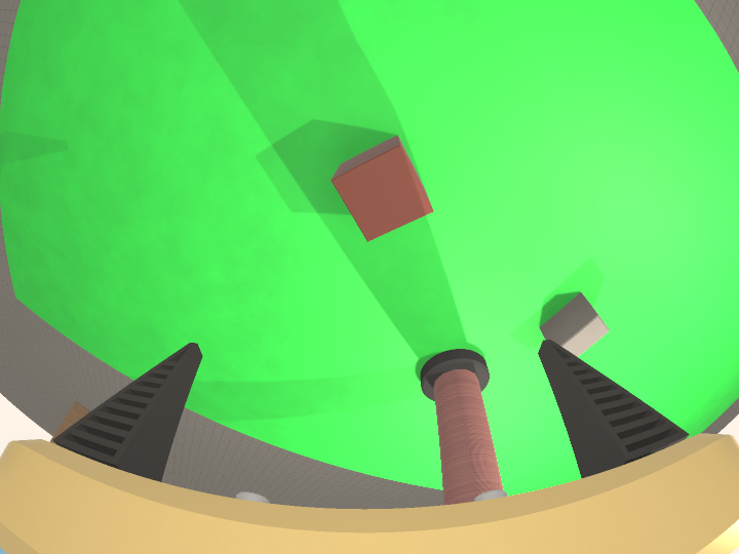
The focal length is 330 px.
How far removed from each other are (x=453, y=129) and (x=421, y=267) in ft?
0.459

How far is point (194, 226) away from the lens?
1.058 feet

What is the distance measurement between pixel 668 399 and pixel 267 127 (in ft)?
2.790

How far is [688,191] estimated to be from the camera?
0.263 meters

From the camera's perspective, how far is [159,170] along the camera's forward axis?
0.290m

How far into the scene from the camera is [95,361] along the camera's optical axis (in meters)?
1.452

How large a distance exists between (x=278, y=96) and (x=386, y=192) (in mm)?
132

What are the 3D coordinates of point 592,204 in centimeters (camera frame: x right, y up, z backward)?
(23.2, 7.5, -28.9)

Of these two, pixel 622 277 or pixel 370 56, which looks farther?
pixel 622 277

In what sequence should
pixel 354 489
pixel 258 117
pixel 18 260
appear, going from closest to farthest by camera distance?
pixel 258 117 < pixel 18 260 < pixel 354 489

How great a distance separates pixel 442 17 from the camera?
0.213 metres

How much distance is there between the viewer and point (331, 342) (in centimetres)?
39.7

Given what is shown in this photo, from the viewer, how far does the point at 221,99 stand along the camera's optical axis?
0.833 feet

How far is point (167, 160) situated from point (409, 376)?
0.384 meters

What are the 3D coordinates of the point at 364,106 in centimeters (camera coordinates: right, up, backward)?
(-0.4, 14.5, -25.8)

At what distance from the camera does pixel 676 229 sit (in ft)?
0.952

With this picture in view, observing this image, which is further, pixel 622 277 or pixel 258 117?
pixel 622 277
